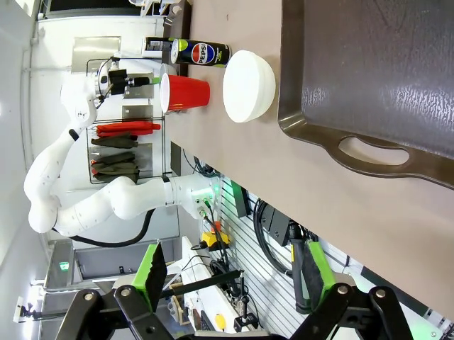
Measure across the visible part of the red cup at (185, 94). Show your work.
Actual size ≈ 7.9 cm
Endpoints: (185, 76), (185, 109)
Size in pixels = 109 - 76 = 33 px
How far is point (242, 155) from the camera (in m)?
0.50
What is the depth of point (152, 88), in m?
3.78
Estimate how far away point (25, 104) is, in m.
2.78
